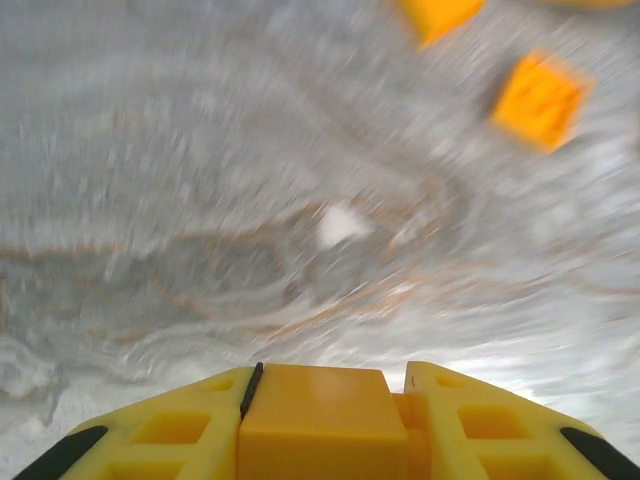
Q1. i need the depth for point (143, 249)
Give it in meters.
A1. ~0.154 m

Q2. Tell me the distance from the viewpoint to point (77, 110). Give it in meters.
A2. ~0.153 m

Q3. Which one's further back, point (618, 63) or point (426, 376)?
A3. point (618, 63)

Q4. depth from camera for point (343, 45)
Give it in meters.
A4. ~0.169 m

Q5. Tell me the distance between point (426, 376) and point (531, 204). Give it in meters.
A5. ~0.128 m

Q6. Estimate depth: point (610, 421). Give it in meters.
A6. ~0.176 m

